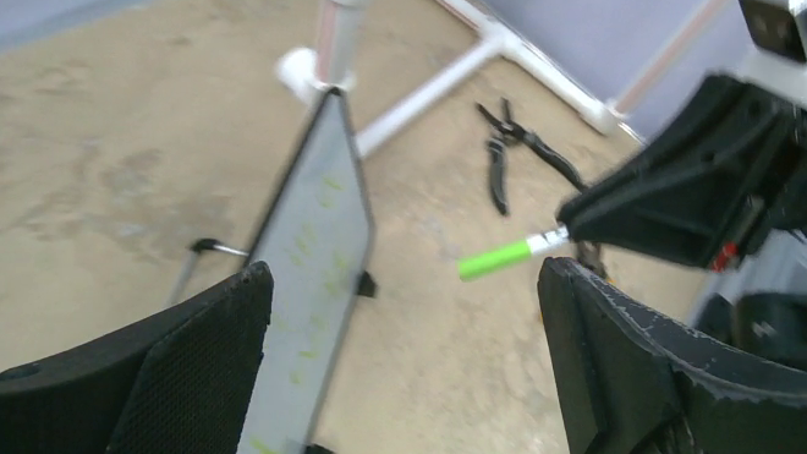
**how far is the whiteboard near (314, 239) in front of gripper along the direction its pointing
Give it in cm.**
Around 12.7 cm to go.

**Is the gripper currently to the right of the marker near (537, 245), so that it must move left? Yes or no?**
no

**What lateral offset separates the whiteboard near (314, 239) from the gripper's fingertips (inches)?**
Maybe 3.1 in to the left.

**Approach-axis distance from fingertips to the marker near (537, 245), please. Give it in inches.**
Around 3.4 in to go.

